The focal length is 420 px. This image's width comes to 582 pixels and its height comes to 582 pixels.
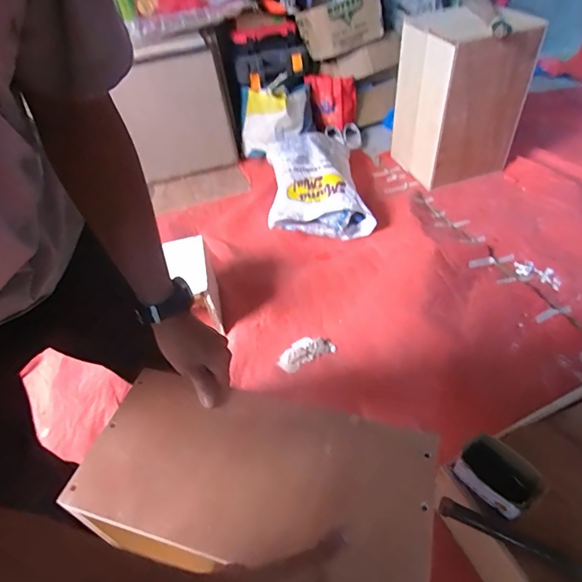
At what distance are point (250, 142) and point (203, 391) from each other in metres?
1.957

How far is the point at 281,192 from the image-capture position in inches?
69.18

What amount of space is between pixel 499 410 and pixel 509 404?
0.122 ft

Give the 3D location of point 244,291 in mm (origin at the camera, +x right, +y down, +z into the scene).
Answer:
(-173, 0, 1591)

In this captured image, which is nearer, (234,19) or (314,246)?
(314,246)

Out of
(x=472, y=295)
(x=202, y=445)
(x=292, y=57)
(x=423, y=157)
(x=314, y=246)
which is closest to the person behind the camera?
(x=202, y=445)

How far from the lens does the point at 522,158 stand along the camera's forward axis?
6.543 feet

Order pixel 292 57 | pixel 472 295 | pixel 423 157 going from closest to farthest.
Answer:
pixel 472 295 → pixel 423 157 → pixel 292 57

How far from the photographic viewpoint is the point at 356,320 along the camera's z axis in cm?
142.5

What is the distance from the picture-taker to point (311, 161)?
1.800 m

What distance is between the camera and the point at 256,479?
0.496 metres

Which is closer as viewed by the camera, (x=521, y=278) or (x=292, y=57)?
(x=521, y=278)

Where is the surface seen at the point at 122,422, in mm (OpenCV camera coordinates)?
(-217, 170, 548)

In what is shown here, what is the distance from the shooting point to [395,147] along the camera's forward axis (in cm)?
212.2

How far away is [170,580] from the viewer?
1.127ft

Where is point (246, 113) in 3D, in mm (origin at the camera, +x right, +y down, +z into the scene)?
(-230, -930, 2229)

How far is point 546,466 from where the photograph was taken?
35.72 inches

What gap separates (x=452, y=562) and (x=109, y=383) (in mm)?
1031

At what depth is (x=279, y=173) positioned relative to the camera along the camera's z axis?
181.2 cm

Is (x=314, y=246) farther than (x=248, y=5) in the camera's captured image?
No

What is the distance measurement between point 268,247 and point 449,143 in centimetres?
96.8

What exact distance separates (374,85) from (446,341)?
1762mm

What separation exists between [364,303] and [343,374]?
27.1 centimetres
